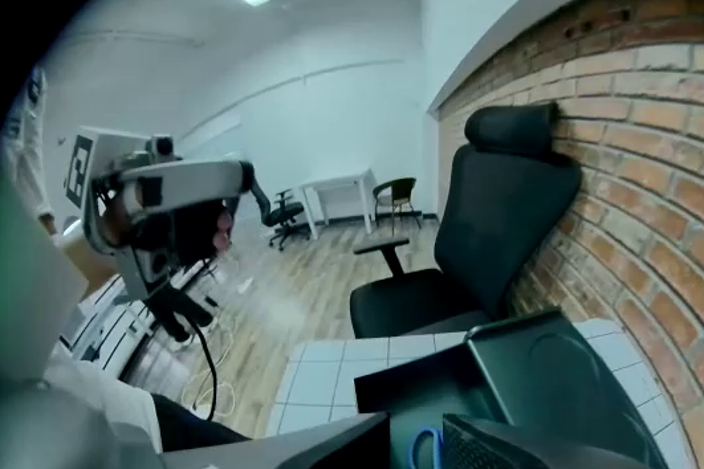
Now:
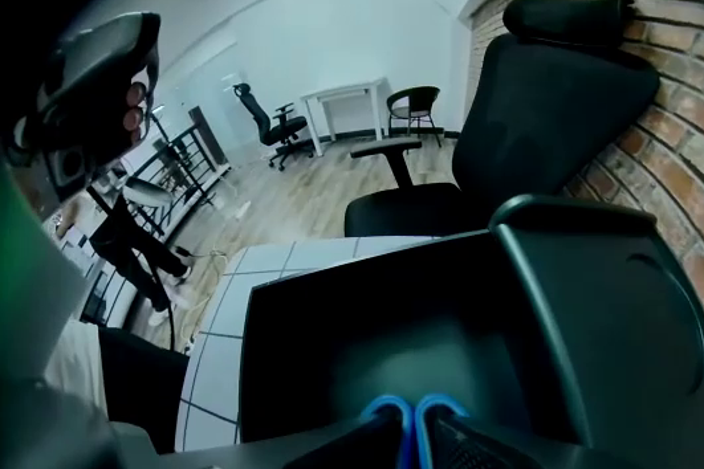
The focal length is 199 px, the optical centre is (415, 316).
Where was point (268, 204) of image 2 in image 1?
[269, 282]
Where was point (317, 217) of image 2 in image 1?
[317, 297]
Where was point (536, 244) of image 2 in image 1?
[489, 346]
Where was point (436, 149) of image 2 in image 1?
[417, 229]
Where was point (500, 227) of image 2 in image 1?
[469, 341]
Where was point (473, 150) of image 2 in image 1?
[450, 244]
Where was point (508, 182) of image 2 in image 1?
[478, 270]
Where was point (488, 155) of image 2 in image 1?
[462, 248]
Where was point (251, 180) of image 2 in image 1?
[252, 257]
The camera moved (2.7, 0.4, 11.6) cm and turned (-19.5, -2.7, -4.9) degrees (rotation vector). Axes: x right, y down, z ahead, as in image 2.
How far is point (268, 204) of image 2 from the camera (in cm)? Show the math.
Match in image 1: (269, 282)
Lens distortion: too large to triangulate
Depth by eye ≈ 143.3 cm
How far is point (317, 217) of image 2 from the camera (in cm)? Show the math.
Match in image 1: (317, 297)
Lens distortion: too large to triangulate
Depth by eye ≈ 130.0 cm
